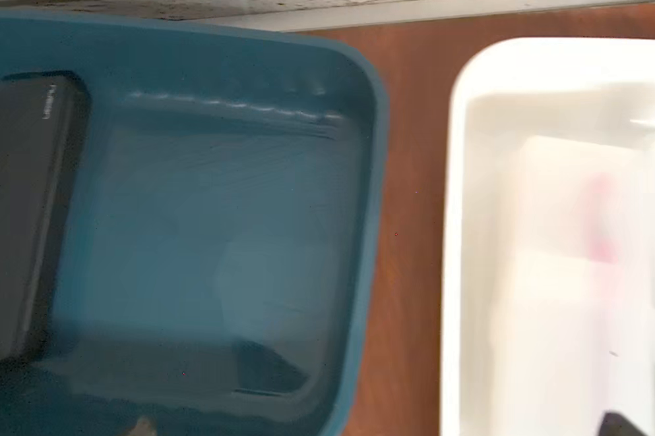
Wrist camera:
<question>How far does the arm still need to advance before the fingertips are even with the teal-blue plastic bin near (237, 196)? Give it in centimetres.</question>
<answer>23 centimetres</answer>
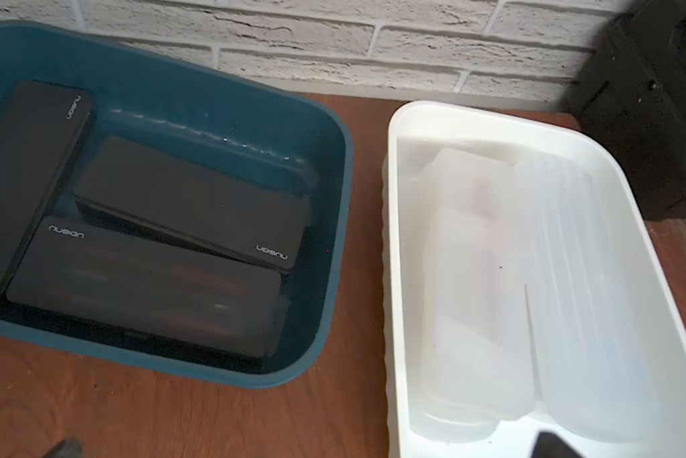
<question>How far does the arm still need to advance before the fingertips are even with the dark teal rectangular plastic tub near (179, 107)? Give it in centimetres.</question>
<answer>38 centimetres</answer>
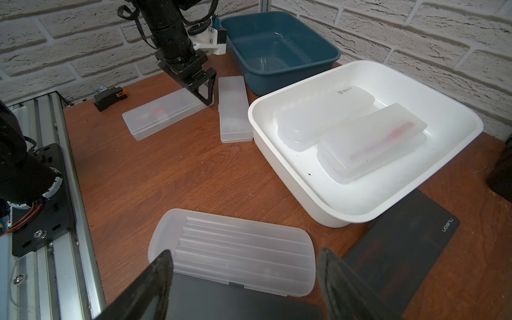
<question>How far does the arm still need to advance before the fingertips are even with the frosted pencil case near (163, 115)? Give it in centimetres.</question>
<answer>33 centimetres</answer>
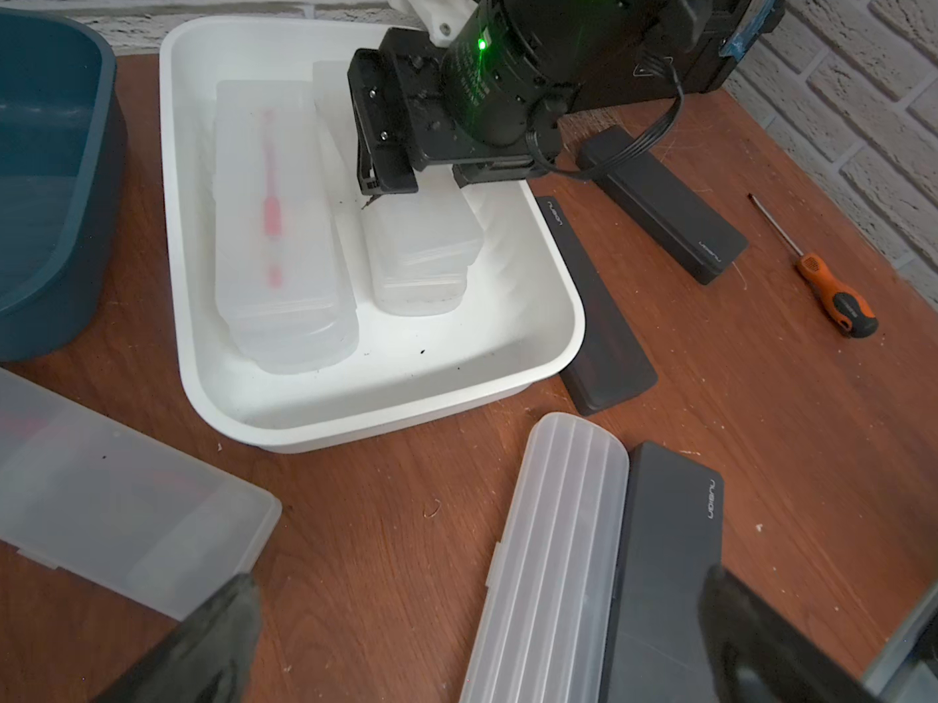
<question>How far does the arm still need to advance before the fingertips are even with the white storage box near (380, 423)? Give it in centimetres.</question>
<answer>13 centimetres</answer>
